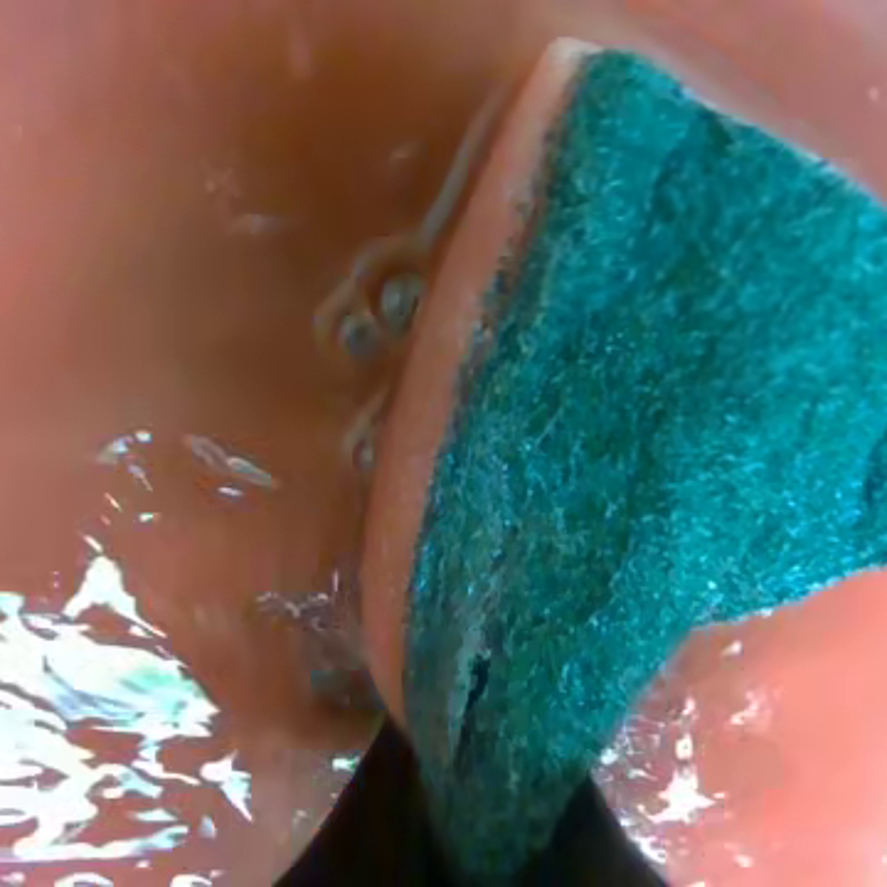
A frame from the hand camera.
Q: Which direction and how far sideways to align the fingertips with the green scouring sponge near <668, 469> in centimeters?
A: right 1.7 centimetres
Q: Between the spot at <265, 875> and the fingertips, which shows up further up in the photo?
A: the fingertips
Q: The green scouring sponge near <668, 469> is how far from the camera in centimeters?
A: 6.5 centimetres
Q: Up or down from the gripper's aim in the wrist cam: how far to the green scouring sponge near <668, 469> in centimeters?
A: up 4.2 centimetres
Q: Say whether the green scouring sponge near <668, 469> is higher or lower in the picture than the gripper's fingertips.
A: higher
